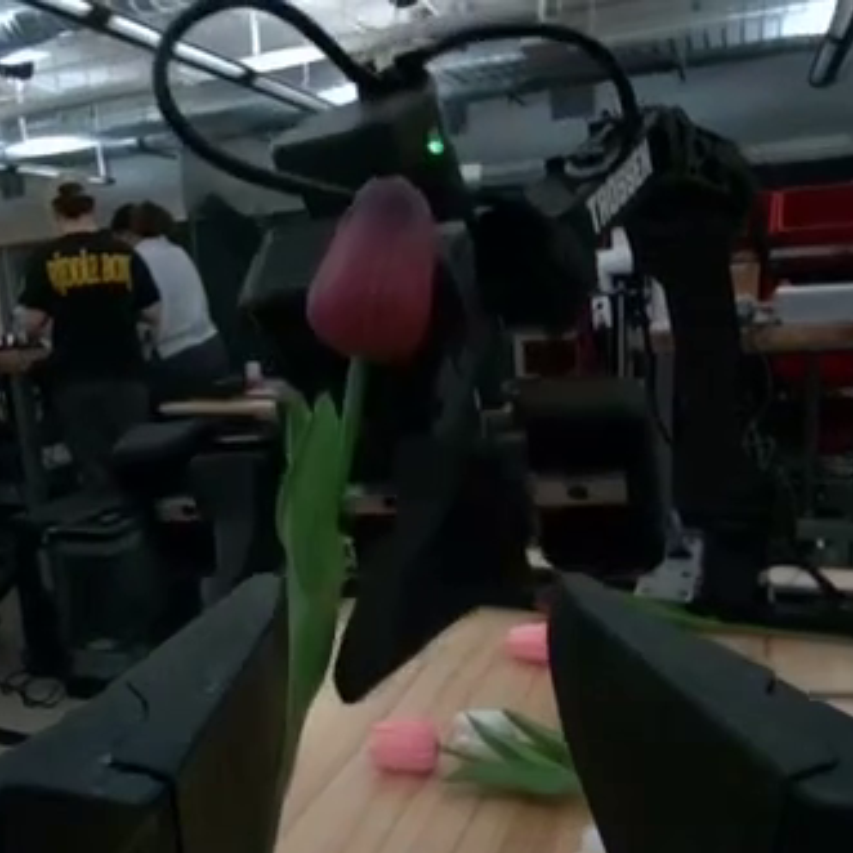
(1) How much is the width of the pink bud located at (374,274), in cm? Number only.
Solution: 3.3
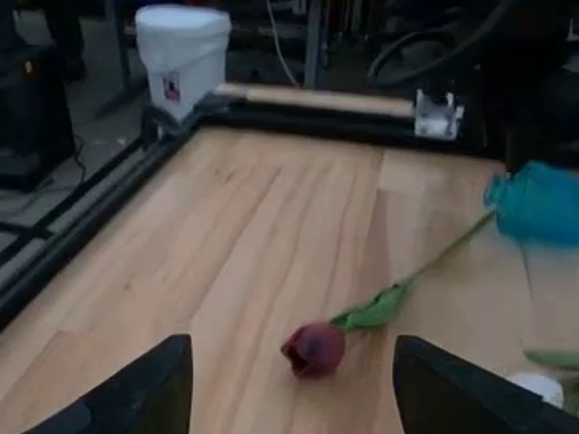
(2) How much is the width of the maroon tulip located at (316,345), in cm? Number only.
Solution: 4.1
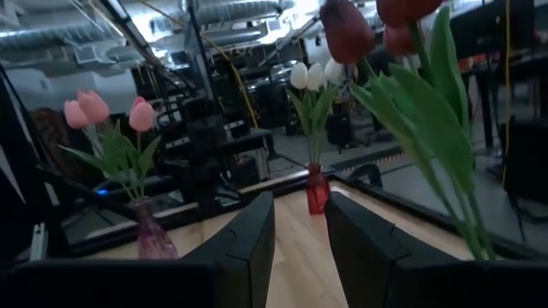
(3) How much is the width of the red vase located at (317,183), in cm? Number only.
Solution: 5.2
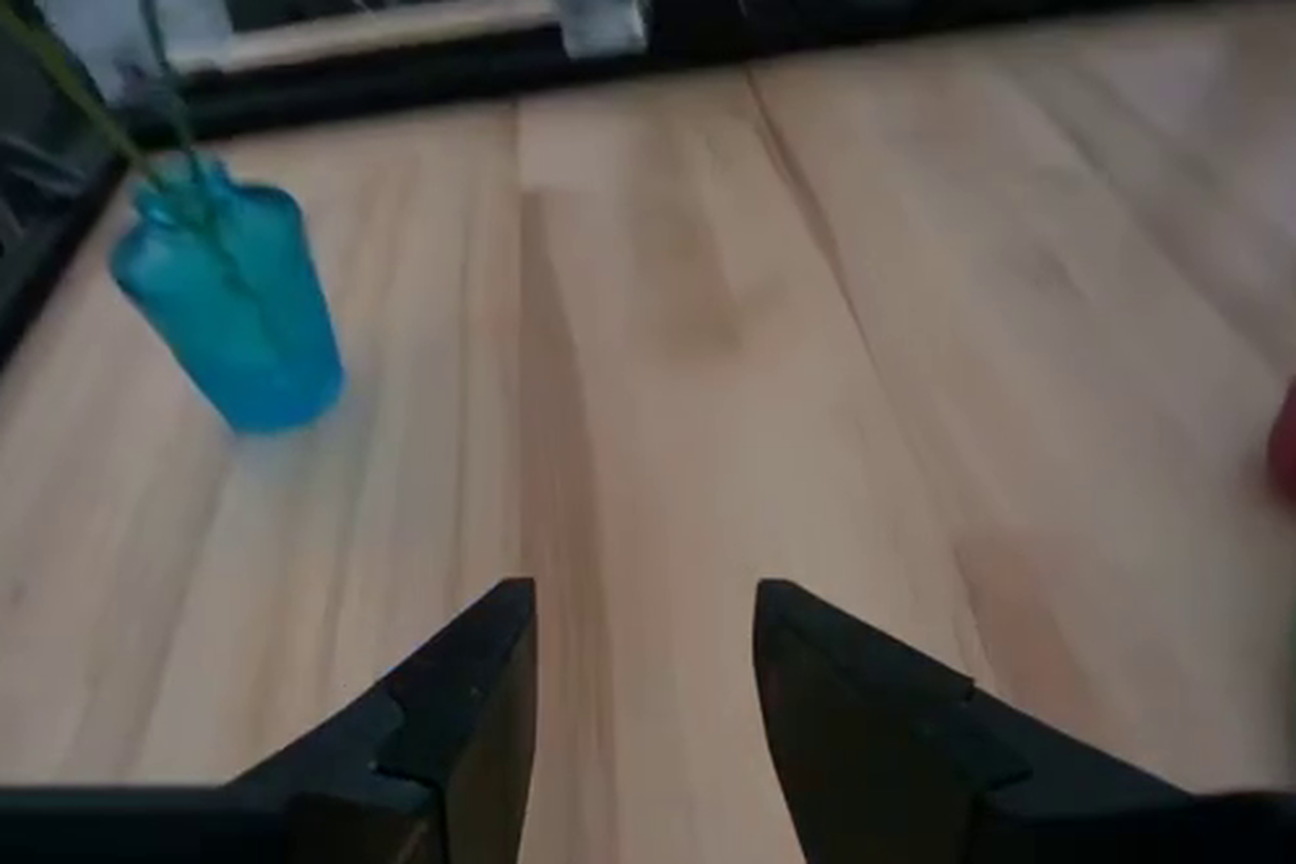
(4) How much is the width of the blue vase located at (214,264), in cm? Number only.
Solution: 6.3
